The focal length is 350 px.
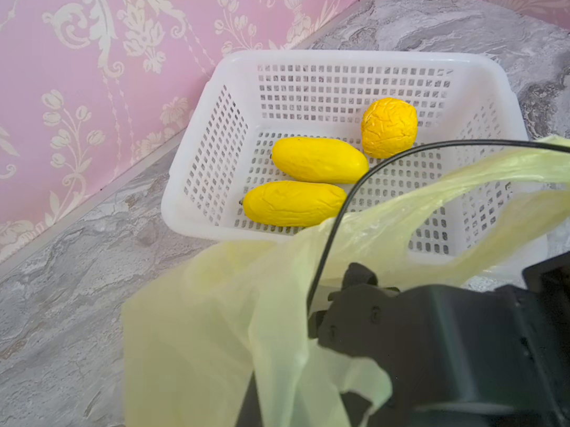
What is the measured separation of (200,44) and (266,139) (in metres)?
0.165

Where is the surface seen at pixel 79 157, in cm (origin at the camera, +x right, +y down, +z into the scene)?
(-28.5, -7.3, 47.4)

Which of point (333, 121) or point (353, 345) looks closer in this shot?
point (353, 345)

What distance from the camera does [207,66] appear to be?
533 mm

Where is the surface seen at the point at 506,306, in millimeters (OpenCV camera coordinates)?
(87, 34, 147)

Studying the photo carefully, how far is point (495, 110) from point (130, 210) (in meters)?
0.464

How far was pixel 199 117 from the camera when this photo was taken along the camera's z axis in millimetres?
411

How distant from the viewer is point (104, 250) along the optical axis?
18.13 inches

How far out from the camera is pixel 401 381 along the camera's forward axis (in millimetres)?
131

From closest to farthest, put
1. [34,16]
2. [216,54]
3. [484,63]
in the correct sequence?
[34,16], [484,63], [216,54]

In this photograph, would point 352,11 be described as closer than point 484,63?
No

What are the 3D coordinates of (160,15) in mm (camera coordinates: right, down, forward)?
(-163, -242, 435)

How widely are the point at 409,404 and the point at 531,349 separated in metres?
0.056

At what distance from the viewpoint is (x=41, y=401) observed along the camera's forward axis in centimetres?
38.0

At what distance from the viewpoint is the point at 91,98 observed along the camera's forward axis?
1.432ft

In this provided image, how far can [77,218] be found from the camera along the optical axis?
0.490 metres

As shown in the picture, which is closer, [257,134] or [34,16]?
[34,16]

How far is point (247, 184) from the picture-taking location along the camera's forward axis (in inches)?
18.85

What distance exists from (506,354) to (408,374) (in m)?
0.037

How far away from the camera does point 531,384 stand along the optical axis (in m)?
0.133

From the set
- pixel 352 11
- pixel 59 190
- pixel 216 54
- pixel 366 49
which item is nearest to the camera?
pixel 59 190

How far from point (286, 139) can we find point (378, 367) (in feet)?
1.135

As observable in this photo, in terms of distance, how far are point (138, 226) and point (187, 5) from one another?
28.6cm
